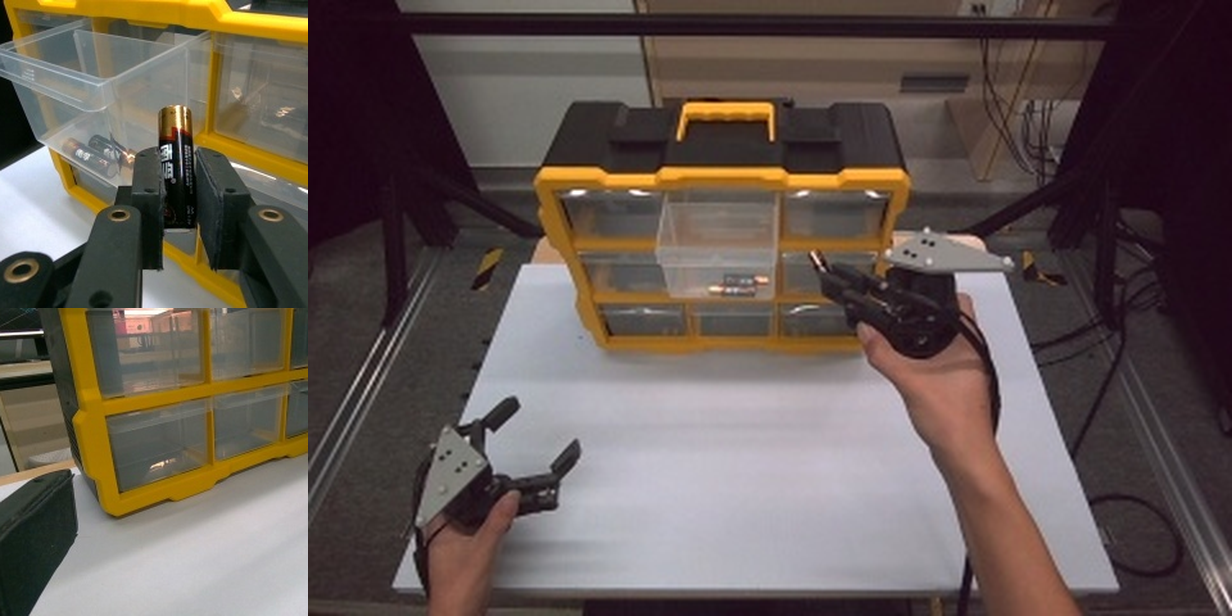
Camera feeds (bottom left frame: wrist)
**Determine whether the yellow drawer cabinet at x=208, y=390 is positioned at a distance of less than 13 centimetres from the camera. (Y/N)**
N

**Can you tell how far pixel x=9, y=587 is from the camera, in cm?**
Roughly 6.3 centimetres.

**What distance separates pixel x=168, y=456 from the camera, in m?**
Estimated at 0.308 metres.

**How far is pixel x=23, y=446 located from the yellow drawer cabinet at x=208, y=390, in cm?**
My estimate is 122.0 centimetres.

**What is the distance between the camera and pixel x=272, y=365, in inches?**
That's 13.0 inches.

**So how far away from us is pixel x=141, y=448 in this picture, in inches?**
It's about 11.5 inches away.

